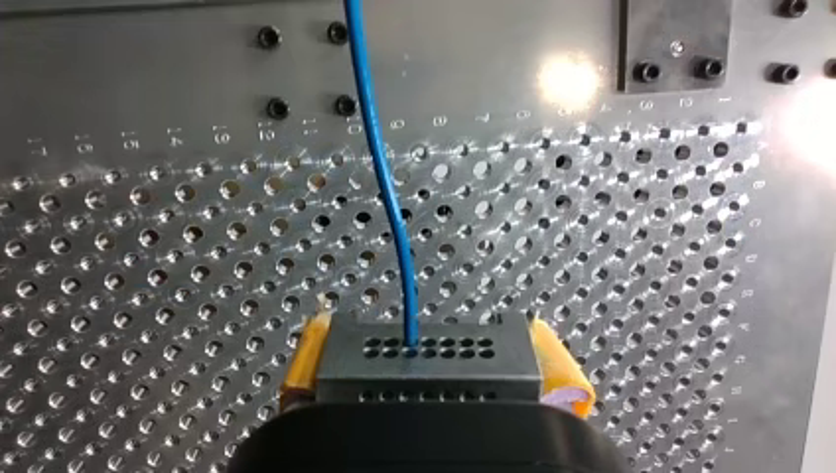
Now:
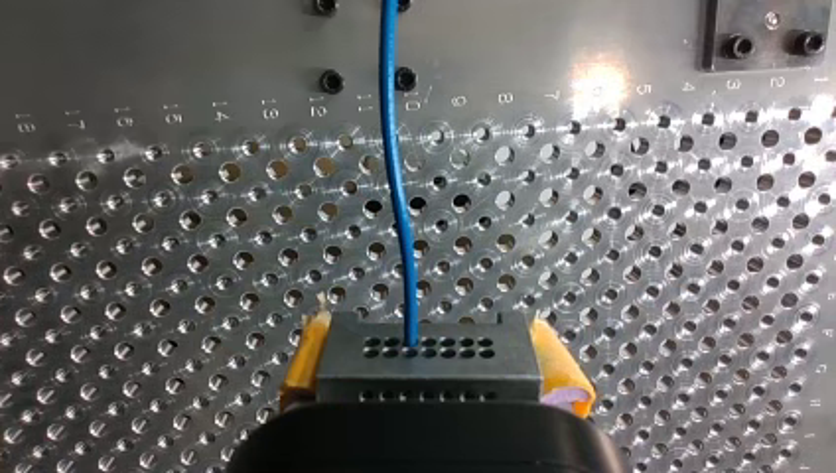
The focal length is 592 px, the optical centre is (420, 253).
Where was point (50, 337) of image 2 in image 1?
[18, 350]
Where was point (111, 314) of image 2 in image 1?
[76, 326]
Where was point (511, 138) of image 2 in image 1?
[447, 157]
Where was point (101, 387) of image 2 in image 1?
[68, 395]
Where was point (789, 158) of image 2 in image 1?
[701, 170]
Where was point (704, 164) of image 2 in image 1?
[623, 177]
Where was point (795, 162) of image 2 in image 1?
[706, 174]
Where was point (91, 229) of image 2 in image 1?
[56, 248]
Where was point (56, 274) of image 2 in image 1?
[22, 291]
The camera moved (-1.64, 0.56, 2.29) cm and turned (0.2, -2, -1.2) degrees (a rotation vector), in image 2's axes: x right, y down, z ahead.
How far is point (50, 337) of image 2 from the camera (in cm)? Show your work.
In image 1: (18, 350)
Lens distortion: small
Without the rotation = (18, 350) rotated by (-0.2, 2, 1.2) degrees = (45, 342)
Disparity in x = 45 - 50 = -5 px, too small to triangulate
Depth: about 27.5 cm
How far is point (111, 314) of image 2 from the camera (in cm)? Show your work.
In image 1: (76, 326)
Lens distortion: small
Without the rotation = (76, 326) rotated by (-0.2, 2, 1.2) degrees = (102, 320)
Disparity in x = 102 - 111 = -9 px, too small to triangulate
Depth: about 27.4 cm
